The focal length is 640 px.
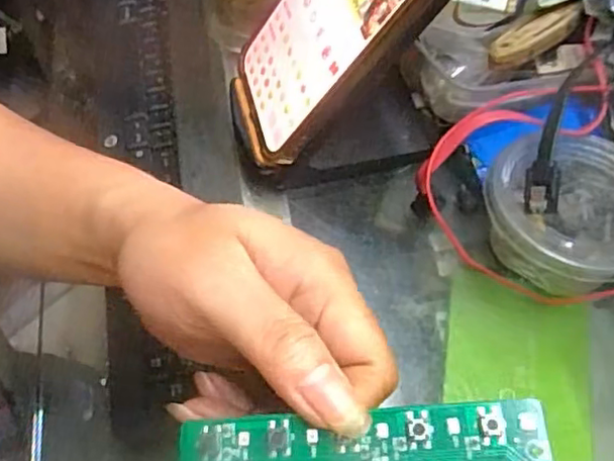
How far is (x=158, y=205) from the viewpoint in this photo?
0.857 ft

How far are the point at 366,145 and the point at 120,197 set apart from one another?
133mm

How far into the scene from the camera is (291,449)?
205 mm

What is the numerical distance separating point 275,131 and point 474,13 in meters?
0.115

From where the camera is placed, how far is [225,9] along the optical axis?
1.223 ft

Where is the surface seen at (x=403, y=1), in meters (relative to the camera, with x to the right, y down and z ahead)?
(0.037, -0.091, 0.257)

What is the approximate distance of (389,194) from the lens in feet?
1.151

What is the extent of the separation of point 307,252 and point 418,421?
0.068 meters

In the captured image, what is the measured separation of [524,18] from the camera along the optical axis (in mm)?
336

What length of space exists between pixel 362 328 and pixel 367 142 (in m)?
0.143

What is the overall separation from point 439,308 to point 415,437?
0.156 meters

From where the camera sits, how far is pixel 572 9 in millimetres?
337

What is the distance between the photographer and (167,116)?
49.9 cm

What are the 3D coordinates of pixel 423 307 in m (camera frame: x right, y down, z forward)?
(0.061, 0.041, 0.353)

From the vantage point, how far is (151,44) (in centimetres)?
54.1

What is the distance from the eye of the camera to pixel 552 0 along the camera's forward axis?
0.331 meters

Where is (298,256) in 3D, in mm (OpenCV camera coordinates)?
(-4, 9, 230)
